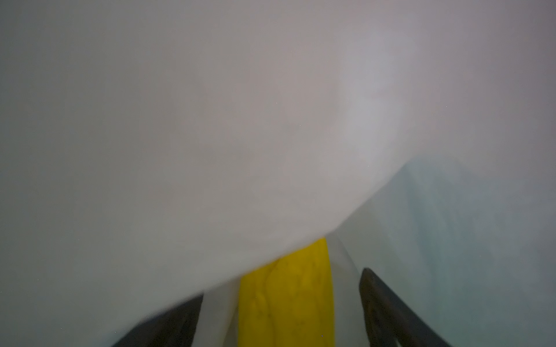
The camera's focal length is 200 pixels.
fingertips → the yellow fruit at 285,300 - 9 millimeters
